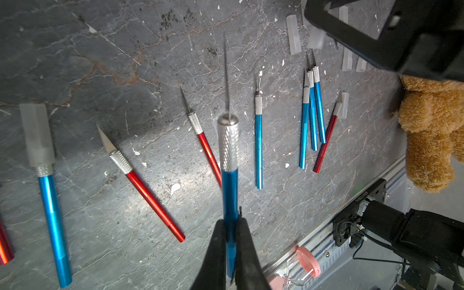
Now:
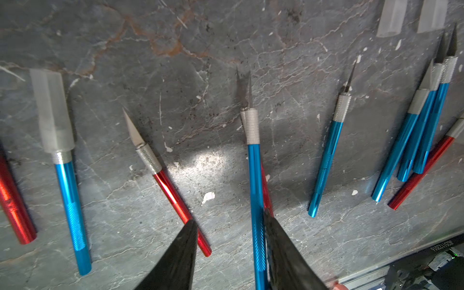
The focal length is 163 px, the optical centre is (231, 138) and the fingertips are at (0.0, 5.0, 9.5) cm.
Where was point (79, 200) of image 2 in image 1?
[59, 210]
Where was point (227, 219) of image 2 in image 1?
[194, 205]
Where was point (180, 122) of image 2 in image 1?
[143, 130]
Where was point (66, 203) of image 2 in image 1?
[48, 213]
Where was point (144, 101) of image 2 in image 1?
[113, 118]
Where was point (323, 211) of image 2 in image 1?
[268, 184]
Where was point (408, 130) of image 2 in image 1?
[306, 114]
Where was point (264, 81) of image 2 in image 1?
[202, 94]
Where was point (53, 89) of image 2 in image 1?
[39, 116]
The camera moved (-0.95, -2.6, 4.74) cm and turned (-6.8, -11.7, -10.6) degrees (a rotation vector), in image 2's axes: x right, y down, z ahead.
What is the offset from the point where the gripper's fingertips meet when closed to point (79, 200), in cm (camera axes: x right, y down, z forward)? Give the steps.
In image 1: (59, 210)
Lens distortion: small
Without the rotation = (59, 210) rotated by (6.8, 11.7, 10.6) degrees = (115, 155)
Parallax in y = 155 - 200 = -45 px
Pixels from centre = 155 - 138 = 17 px
Depth = (focal length * move down - pixels from centre * move ahead) / parallax = (163 * (-2.6) - 17 * 4.74) / (-45) = (-423.8 - 80.58) / (-45) = -504.38 / (-45) = 11.2 cm
Right of the camera: about -10.5 cm
Down from the camera: about 4.0 cm
From the fingertips = (right, down, depth) - fingertips = (-10.5, 4.0, 11.2) - (0.0, 5.0, 9.5) = (-10.5, -1.0, 1.7) cm
Would closing now pinch that exact spot? no
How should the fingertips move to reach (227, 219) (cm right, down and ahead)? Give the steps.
In image 1: (194, 205)
Lens distortion: small
Without the rotation = (194, 205) rotated by (6.8, 11.7, 10.6) degrees = (219, 177)
Parallax in y = 177 - 219 = -42 px
Pixels from centre = 177 - 138 = 39 px
Depth = (focal length * move down - pixels from centre * move ahead) / parallax = (163 * (-2.6) - 39 * 4.74) / (-42) = (-423.8 - 184.86) / (-42) = -608.66 / (-42) = 14.5 cm
Right of the camera: about -0.3 cm
Down from the camera: about 6.8 cm
From the fingertips = (right, down, depth) - fingertips = (-0.3, 6.8, 14.5) - (0.0, 5.0, 9.5) = (-0.3, 1.8, 5.0) cm
Would closing now pinch that exact spot? no
